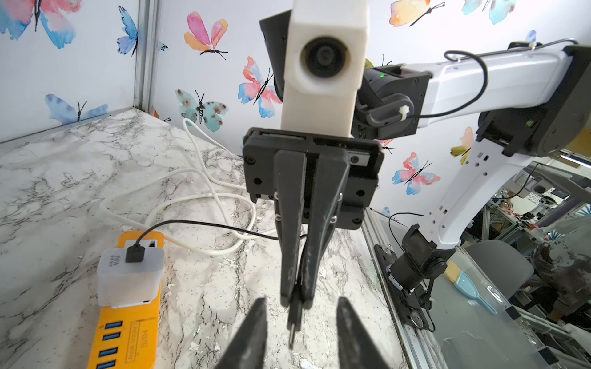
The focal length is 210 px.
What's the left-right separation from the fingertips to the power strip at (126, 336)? left by 16.8 centimeters
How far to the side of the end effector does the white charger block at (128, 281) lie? left by 16.5 centimeters
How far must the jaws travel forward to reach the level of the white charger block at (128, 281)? 7.9 centimeters
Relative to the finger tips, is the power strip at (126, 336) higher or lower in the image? lower
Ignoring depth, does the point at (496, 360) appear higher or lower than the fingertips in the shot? lower
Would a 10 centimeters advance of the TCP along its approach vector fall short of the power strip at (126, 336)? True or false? false
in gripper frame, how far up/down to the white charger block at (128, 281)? down by 7.8 centimeters
